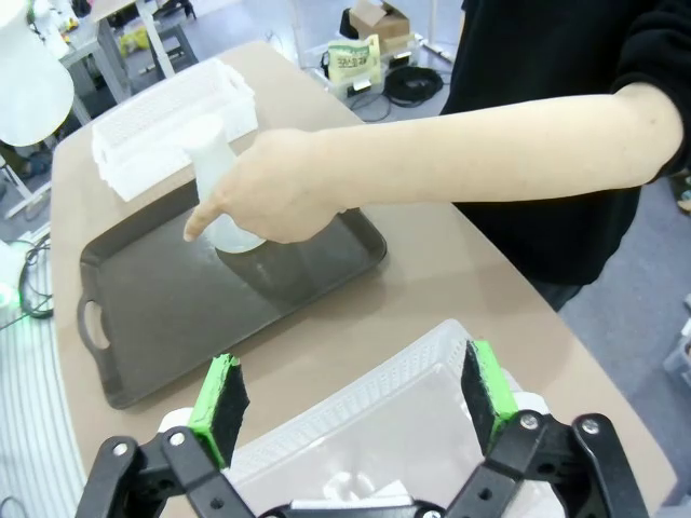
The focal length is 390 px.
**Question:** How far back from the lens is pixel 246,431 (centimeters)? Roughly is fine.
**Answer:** 38 centimeters

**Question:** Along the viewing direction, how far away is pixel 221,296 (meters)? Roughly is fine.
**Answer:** 0.47 meters

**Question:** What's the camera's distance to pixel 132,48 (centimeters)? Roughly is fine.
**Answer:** 317 centimeters

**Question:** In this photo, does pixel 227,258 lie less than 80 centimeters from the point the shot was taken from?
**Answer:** yes

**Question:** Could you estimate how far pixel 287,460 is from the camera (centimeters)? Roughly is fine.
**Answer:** 36 centimeters

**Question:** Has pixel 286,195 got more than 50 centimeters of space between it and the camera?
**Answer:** no

